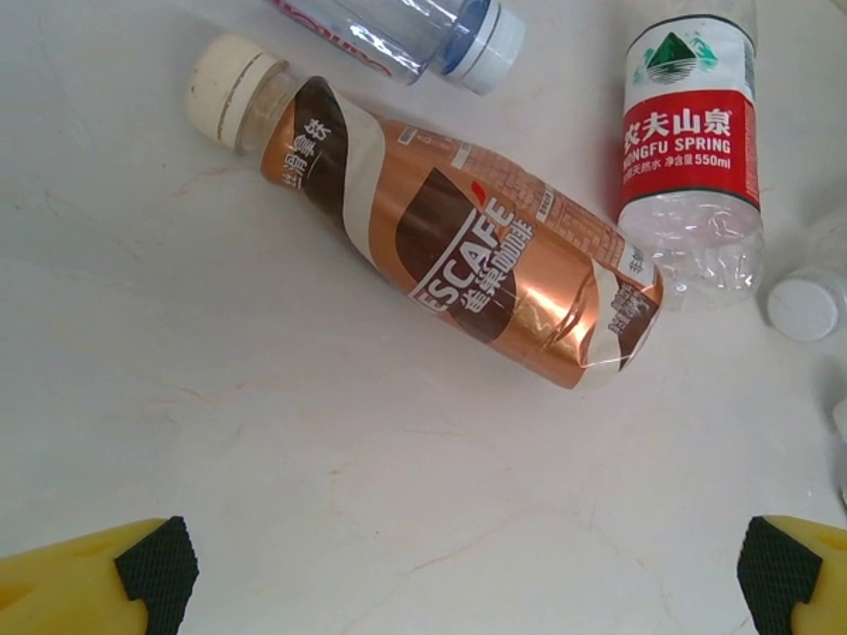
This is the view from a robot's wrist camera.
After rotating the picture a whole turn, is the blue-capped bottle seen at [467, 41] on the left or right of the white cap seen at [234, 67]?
right

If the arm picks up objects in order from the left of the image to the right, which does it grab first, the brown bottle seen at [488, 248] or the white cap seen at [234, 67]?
the white cap

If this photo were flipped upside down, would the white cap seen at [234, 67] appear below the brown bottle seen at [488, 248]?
yes

